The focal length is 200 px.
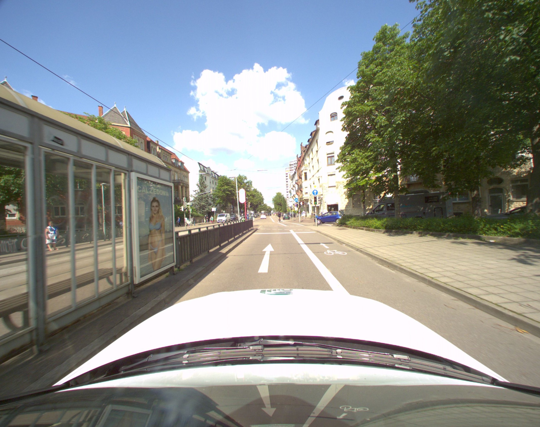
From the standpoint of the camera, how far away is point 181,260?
16.9 ft

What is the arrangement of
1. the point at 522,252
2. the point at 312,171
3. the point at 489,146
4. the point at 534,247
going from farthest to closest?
the point at 312,171
the point at 489,146
the point at 534,247
the point at 522,252

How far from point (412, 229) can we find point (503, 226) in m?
3.19

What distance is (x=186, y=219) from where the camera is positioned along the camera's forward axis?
24717 mm

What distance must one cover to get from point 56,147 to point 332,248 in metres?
8.07

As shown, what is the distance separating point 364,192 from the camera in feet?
87.2

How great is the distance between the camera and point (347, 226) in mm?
16452

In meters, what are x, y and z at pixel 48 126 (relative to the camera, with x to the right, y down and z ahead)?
(-2.45, -0.92, 2.20)

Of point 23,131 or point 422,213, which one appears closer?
point 23,131

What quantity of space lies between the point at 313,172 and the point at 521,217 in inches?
1364

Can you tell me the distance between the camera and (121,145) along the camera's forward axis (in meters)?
3.38

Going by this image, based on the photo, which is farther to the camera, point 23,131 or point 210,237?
point 210,237

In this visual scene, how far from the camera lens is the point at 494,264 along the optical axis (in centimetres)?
473

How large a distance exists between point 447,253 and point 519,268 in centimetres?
159

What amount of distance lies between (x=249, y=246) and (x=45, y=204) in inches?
288

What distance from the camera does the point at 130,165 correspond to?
3.42 meters

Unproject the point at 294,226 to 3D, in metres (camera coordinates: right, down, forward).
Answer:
(2.19, 1.52, 21.70)

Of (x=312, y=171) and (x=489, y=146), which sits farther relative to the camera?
(x=312, y=171)

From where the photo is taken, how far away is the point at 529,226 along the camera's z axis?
6725mm

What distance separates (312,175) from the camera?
137 feet

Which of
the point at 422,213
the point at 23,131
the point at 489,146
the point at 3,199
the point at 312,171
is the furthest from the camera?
the point at 312,171

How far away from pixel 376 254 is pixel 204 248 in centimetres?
571

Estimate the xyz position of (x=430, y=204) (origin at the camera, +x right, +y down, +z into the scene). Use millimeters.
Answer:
(11893, -575, 15349)
